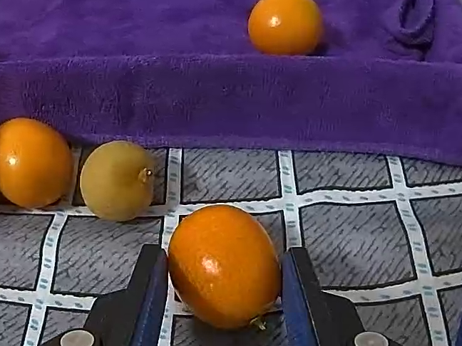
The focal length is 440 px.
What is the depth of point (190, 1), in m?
0.247
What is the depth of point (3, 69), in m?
0.159
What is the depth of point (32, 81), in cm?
15.9
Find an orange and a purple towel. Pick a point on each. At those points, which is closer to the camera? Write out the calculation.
Orange: pixel (222, 255), depth ≈ 10.3 cm
Purple towel: pixel (103, 28), depth ≈ 23.4 cm
Compare the depths: 10.3 < 23.4
Answer: orange
